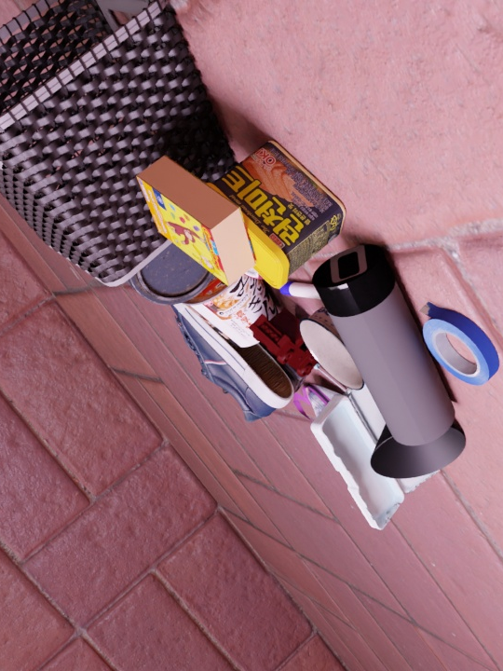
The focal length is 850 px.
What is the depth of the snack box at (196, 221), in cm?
92.0
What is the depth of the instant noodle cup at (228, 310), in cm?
125.2
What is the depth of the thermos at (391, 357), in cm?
97.1
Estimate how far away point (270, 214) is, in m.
0.904
